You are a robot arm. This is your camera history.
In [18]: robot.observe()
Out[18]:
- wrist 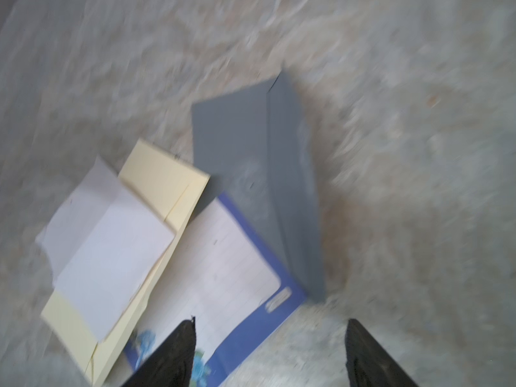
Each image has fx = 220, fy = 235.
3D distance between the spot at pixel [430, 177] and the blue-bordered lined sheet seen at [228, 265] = 7.4 inches.
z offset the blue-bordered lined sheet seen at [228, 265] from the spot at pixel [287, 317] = 1.1 inches.
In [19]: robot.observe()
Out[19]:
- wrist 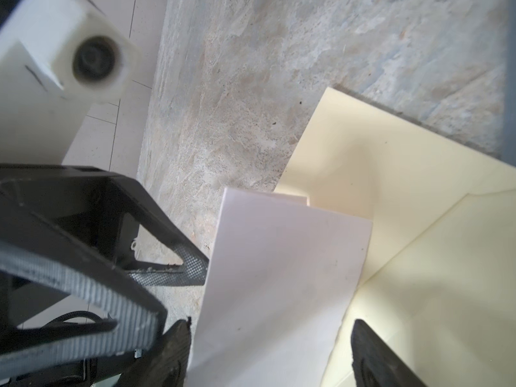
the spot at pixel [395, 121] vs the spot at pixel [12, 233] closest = The spot at pixel [12, 233].
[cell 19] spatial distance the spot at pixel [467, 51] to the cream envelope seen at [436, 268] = 3.6 inches.
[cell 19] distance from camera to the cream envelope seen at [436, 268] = 3.7 inches.
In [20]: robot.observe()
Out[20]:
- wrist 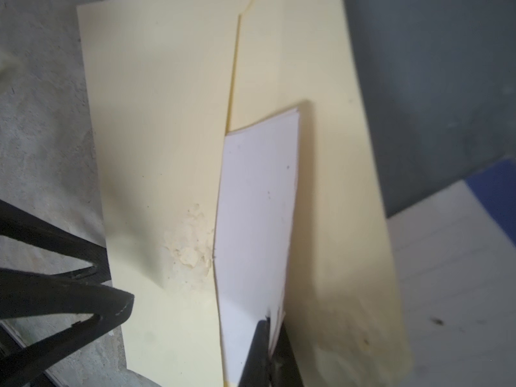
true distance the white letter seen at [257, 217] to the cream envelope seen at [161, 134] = 2.6 inches.
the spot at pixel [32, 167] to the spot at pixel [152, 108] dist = 6.1 inches.
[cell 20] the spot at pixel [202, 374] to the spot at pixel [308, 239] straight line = 4.3 inches.
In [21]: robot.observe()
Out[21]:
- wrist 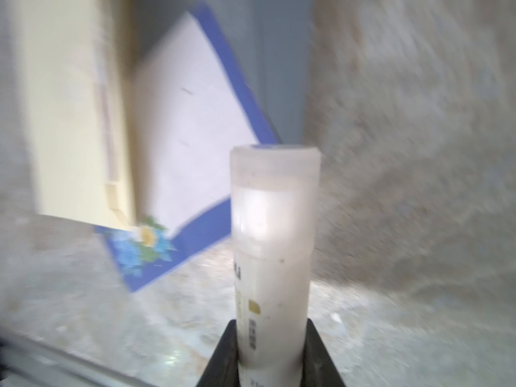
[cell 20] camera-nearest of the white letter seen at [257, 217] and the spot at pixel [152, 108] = The white letter seen at [257, 217].
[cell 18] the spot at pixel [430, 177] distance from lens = 7.0 inches.
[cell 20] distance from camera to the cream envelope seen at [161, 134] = 4.5 inches.
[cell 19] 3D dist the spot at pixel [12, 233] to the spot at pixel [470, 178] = 6.7 inches.
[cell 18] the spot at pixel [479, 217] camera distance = 6.3 inches.
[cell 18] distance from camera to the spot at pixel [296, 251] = 7.4 inches.
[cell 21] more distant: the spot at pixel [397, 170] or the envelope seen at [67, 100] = The envelope seen at [67, 100].
